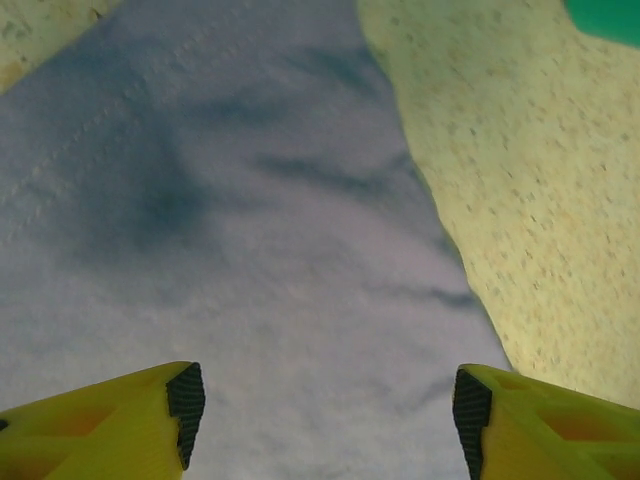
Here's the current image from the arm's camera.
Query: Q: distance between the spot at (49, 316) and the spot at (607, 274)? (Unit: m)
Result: 0.276 m.
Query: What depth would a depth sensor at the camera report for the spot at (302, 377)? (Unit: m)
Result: 0.155 m.
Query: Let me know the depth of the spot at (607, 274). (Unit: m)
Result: 0.230 m.
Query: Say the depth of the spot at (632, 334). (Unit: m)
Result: 0.281 m.
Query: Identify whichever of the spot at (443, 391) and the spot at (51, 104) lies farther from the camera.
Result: The spot at (443, 391).
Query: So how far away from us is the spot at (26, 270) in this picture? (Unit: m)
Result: 0.099 m.
